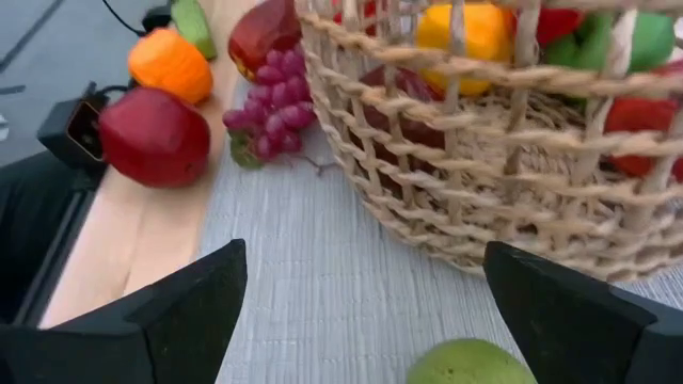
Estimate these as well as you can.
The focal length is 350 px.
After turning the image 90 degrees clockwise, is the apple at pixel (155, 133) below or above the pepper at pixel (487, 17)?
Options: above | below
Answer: above
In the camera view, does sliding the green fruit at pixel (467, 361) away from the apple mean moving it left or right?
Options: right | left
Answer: right
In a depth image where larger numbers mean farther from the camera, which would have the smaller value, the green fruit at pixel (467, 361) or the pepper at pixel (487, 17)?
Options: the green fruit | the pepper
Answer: the green fruit
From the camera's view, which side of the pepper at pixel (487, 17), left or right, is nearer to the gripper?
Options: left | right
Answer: left
